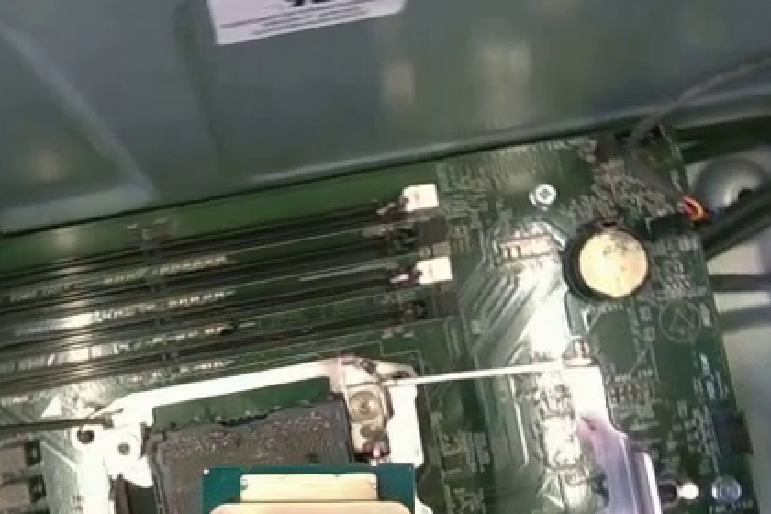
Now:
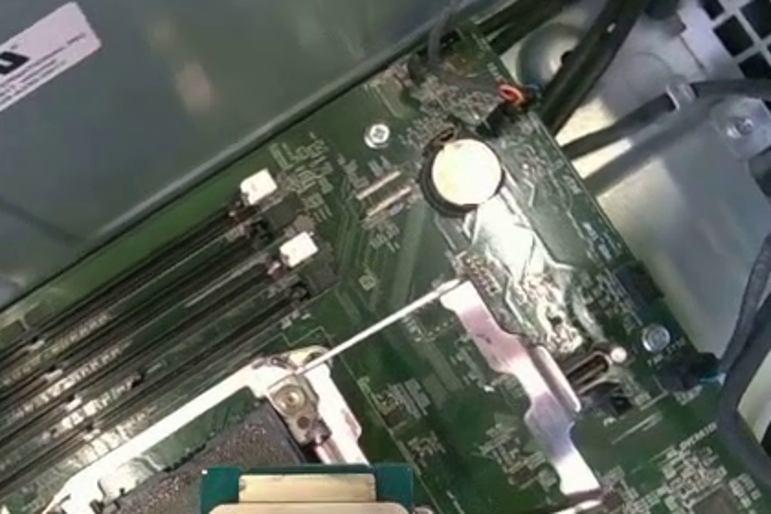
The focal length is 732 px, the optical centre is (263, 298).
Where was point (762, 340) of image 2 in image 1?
out of view
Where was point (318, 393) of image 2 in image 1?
[394, 411]
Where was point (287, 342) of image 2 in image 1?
[381, 351]
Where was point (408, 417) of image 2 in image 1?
[464, 467]
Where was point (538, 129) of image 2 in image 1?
[696, 251]
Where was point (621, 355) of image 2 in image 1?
[692, 492]
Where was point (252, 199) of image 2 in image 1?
[410, 206]
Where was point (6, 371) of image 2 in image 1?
[111, 271]
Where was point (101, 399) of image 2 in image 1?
[187, 332]
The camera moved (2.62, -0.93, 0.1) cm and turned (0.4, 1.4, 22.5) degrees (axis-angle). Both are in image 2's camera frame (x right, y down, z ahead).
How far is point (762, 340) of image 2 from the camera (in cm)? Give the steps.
In image 1: out of view, so can't triangulate
Estimated depth ≈ 17.1 cm
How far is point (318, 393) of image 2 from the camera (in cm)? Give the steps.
In image 1: (394, 411)
Lens distortion: small
Corrected for the turn = (394, 411) rotated by (-0.4, -1.4, -22.5) degrees = (410, 360)
Disparity in x = 410 − 318 = 92 px
Pixels from centre = 410 − 263 = 147 px
Depth = (focal length × move right − pixels from centre × move ahead) / disparity = (732 × 2.62 − 147 × 0.1) / 92 = (1917.84 − 14.7) / 92 = 1903.14 / 92 = 20.7 cm
